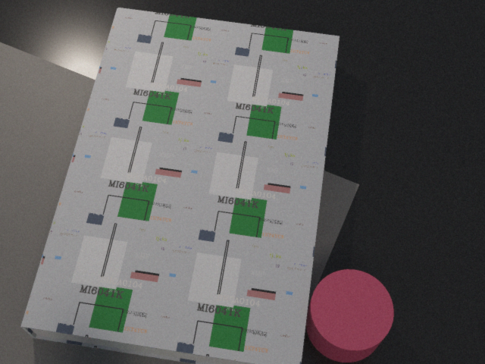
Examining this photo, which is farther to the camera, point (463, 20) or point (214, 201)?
point (463, 20)

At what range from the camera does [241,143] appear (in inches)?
18.50

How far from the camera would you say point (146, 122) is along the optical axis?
477 millimetres

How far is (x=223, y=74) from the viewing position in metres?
0.495

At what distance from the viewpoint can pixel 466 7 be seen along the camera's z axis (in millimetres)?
563

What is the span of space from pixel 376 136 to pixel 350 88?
0.045 m

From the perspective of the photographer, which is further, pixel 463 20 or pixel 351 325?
pixel 463 20

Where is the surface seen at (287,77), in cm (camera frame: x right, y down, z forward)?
(3.2, -7.4, 49.4)

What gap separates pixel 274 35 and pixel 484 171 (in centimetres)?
18.1

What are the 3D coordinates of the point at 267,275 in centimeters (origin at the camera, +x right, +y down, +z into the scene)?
(1.6, 5.8, 42.8)

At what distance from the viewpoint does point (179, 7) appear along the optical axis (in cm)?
56.0

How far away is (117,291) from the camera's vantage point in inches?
16.66

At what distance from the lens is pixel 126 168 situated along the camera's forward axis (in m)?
0.461

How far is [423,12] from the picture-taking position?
56.0cm

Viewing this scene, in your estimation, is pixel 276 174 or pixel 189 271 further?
pixel 276 174

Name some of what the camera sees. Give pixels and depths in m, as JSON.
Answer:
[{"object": "book", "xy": [192, 195], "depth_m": 0.452}]

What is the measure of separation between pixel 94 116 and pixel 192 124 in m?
0.068

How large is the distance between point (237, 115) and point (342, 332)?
165mm
